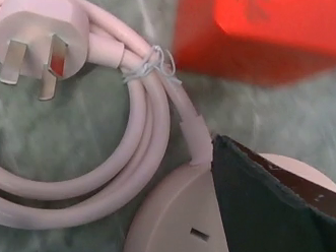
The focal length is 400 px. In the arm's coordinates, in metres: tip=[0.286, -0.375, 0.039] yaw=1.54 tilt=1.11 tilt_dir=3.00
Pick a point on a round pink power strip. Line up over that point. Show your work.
Round pink power strip: pixel (198, 245)
Spot straight below the gripper: (90, 147)
Gap right in the image ≈ 0.036 m
Gap up in the image ≈ -0.037 m
Image right, in the arm's axes = (cos(yaw), sin(yaw)) = (cos(1.54), sin(1.54)) = (0.031, 1.000)
Image up, in the arm's axes = (-sin(yaw), cos(yaw)) = (-1.000, 0.031)
Move = gap right · image right + gap up · image up = 0.036 · (0.031, 1.000) + (-0.037) · (-1.000, 0.031) = (0.038, 0.035) m
New position = tip + move = (0.286, -0.375) + (0.038, 0.035) = (0.324, -0.340) m
Length of the move = √(0.038² + 0.035²) = 0.052 m
Lined up to begin with (within 0.02 m)? 0.052 ≥ 0.02, so no
